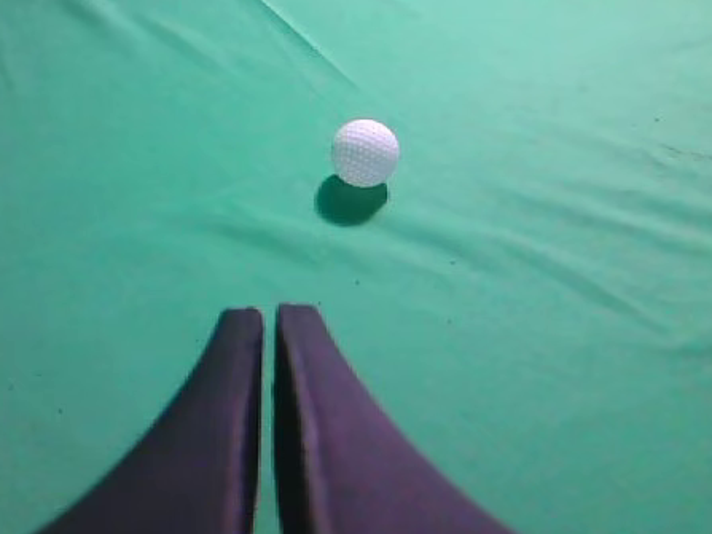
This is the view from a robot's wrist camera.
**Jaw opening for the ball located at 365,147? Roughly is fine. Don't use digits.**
four centimetres

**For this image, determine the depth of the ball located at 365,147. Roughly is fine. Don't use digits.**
forty-five centimetres

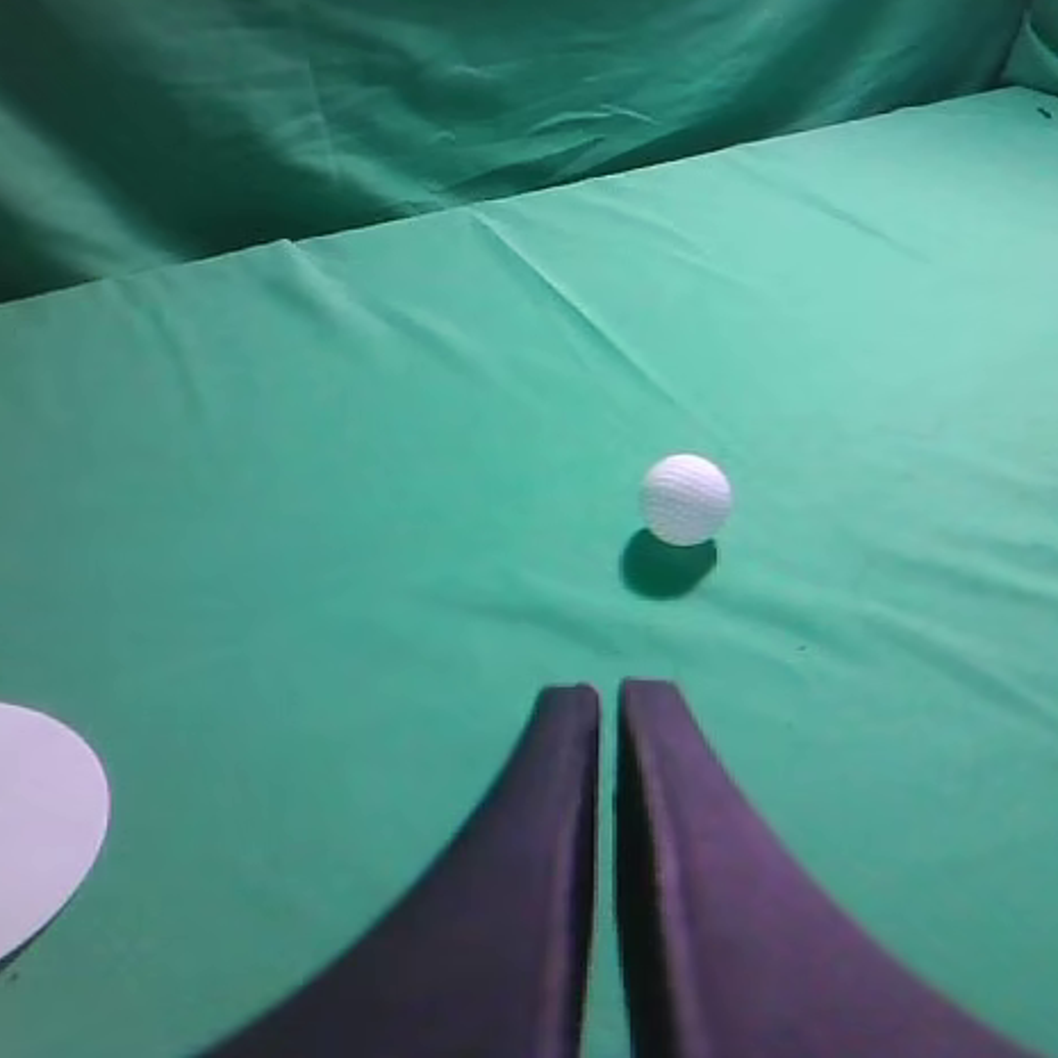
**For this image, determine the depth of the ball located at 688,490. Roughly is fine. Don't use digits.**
forty-eight centimetres

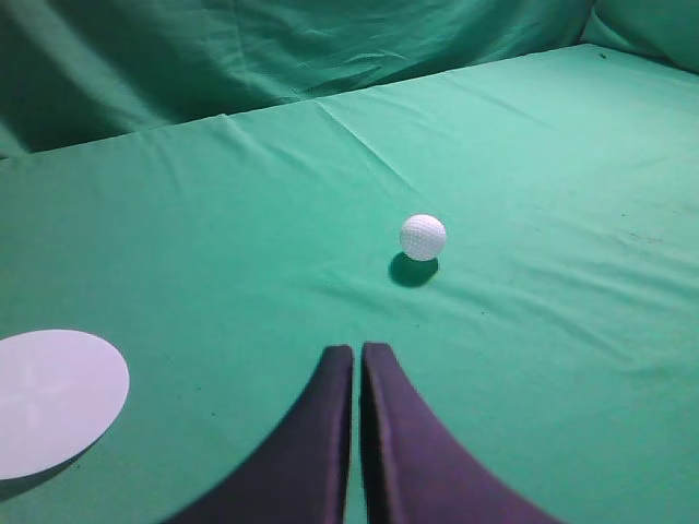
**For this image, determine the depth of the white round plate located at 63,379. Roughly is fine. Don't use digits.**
thirty-seven centimetres

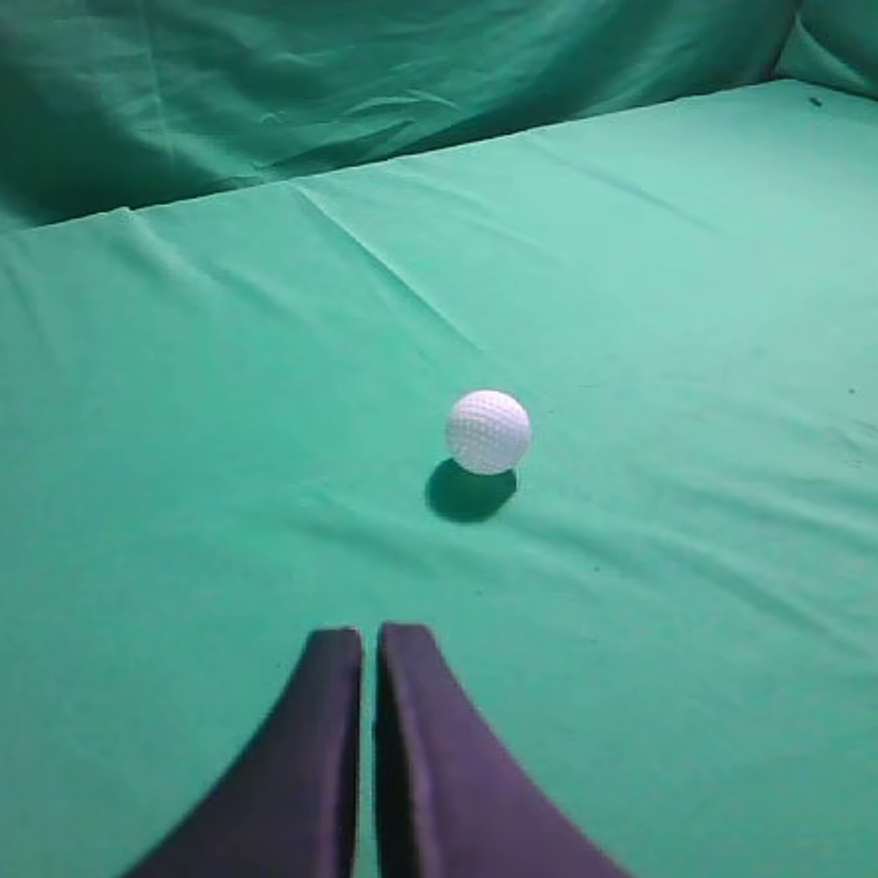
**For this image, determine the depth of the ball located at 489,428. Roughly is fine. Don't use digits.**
forty-five centimetres

